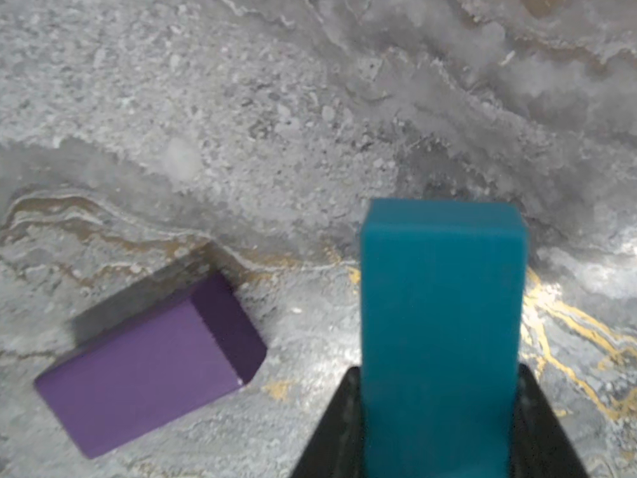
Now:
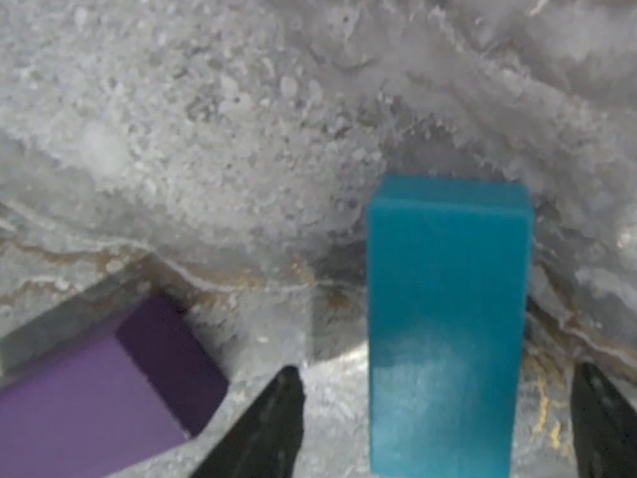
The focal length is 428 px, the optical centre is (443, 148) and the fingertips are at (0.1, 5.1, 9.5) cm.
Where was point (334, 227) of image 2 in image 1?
[357, 218]
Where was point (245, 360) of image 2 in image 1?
[282, 327]
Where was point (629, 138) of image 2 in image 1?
[572, 151]
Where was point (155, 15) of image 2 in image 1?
[232, 61]
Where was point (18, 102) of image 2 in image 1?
[117, 123]
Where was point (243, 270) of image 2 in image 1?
[285, 253]
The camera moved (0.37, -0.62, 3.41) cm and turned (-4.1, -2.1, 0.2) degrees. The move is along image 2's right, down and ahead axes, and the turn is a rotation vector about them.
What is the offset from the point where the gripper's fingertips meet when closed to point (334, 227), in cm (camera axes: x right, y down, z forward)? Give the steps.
Same point in image 1: (357, 218)
Lens distortion: small
Without the rotation = (357, 218) rotated by (4.1, 2.1, -0.2) degrees = (374, 187)
Parallax in x = 374 - 334 = 40 px
Pixels from centre = 374 - 443 = -69 px
Depth = (focal length × move right - pixels from centre × move ahead) / parallax = (428 × 0.37 - (-69) × 3.41) / 40 = (158.36 - (-235.29)) / 40 = 393.65 / 40 = 9.8 cm
Right of the camera = (x - centre x) × depth / focal length = (334 - 443) × 9.8 / 428 = -2.5 cm
Down from the camera = (y - centre y) × depth / focal length = (227 - 148) × 9.8 / 428 = 1.8 cm
From the fingertips = (right, down, depth) - fingertips = (-2.5, 1.8, 9.8) - (0.1, 5.1, 9.5) = (-2.6, -3.3, 0.3) cm
Between the fingers? no
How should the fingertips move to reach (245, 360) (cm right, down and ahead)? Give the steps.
Same point in image 1: (282, 327)
Lens distortion: small
Without the rotation = (282, 327) rotated by (4.1, 2.1, -0.2) degrees = (304, 291)
Parallax in y = 291 - 360 = -69 px
Pixels from centre = 291 - 148 = 143 px
Depth = (focal length × move down - pixels from centre × move ahead) / parallax = (428 × (-0.62) - 143 × 3.41) / (-69) = (-265.36 - 487.63) / (-69) = -752.99 / (-69) = 10.9 cm
Right of the camera ≈ -5.0 cm
Down from the camera ≈ 5.0 cm
From the fingertips = (right, down, depth) - fingertips = (-5.0, 5.0, 10.9) - (0.1, 5.1, 9.5) = (-5.1, -0.1, 1.4) cm
Between the fingers? no
